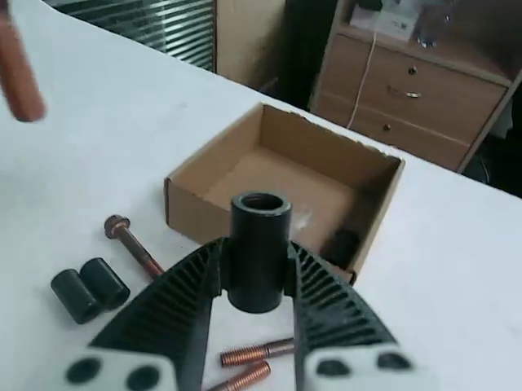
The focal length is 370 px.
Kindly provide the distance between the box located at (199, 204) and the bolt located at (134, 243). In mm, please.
About 56 mm.
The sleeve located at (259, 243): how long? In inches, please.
About 1.7 in.
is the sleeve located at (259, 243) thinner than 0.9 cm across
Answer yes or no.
No.
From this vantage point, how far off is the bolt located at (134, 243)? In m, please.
About 0.274 m.
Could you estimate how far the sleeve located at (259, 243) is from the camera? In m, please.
About 0.119 m.
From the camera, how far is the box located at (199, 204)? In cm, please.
About 27.3 cm.
